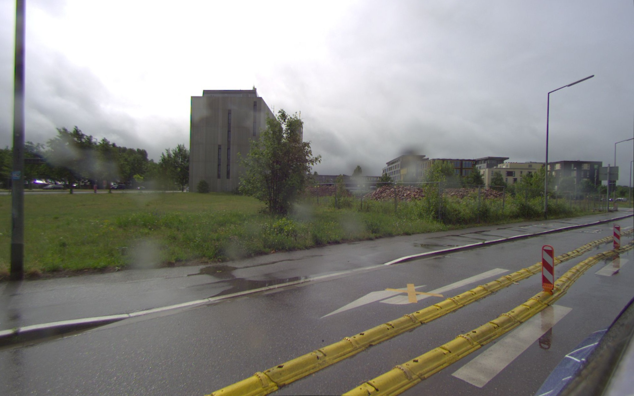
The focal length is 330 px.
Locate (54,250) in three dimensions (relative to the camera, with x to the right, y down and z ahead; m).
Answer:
(-5.16, 1.09, 6.56)

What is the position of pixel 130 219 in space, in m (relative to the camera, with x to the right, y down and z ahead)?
(-6.47, 0.86, 11.62)

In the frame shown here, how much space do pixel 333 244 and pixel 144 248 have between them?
4723mm

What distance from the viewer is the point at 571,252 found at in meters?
8.43

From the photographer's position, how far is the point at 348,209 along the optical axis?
21.4m

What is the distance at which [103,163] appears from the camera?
60529mm

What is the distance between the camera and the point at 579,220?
70.4ft

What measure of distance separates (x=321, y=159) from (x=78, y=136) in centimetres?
5268

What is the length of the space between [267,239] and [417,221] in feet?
25.3

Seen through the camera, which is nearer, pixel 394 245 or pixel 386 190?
pixel 394 245

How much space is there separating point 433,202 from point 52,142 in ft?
193

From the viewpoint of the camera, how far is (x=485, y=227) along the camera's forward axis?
14.6 m

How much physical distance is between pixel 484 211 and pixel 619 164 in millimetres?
37729

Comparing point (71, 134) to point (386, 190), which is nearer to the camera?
point (386, 190)

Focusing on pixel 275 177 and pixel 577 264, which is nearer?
pixel 577 264

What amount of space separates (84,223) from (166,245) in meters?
6.97

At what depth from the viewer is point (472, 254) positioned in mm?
8522

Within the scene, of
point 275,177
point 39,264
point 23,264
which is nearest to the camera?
point 23,264

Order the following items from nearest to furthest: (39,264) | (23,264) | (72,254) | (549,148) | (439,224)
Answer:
(23,264)
(39,264)
(72,254)
(439,224)
(549,148)

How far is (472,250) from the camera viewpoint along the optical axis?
9.17 metres

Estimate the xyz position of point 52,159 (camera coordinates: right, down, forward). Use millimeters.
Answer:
(-41106, -5260, 51728)

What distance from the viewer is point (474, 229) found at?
13993mm

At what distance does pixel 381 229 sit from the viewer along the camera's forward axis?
11.5 meters
